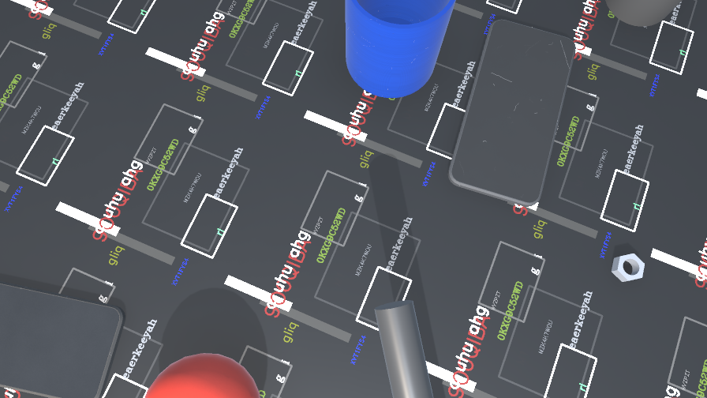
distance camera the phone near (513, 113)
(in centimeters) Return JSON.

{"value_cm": 44.1}

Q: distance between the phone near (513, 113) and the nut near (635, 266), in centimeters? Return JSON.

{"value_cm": 15.3}

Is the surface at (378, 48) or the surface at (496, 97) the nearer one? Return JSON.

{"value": "surface at (378, 48)"}

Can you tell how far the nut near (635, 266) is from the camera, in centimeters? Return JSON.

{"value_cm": 41.4}

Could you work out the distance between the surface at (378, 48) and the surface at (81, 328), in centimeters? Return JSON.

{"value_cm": 30.0}

